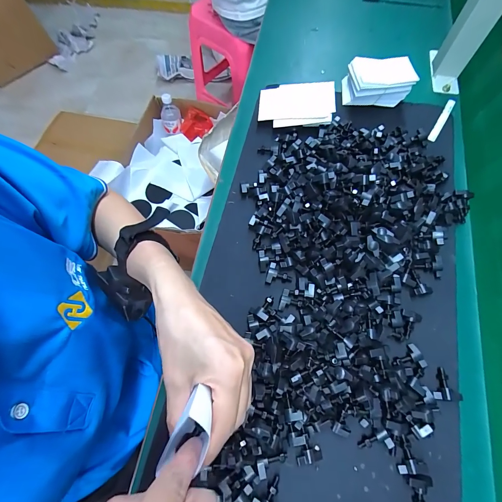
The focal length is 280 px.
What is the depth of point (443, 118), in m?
0.423
